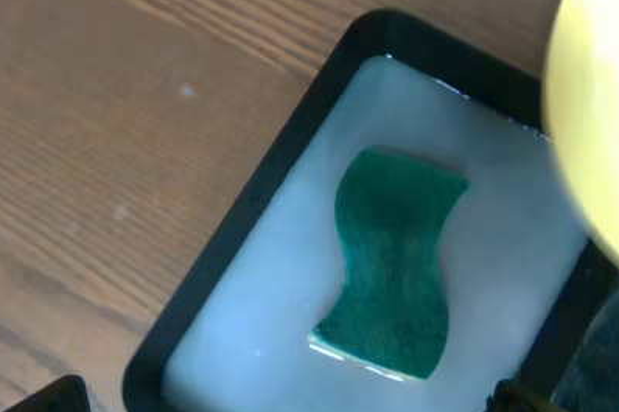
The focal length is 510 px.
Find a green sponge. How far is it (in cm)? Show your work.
Location: (383, 325)
Endpoints: (375, 363), (409, 158)
Size in pixels = sqrt((409 - 375)**2 + (363 - 158)**2) = 208 px
Real size ~ 11.1 cm
Depth = focal length * real size / size in pixels = 510 * 11.1 / 208 = 27.2 cm
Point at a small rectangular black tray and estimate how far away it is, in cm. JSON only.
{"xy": [386, 31], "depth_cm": 29.7}
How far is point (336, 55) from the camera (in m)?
0.29
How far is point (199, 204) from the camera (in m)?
0.32
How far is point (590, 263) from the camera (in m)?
0.28
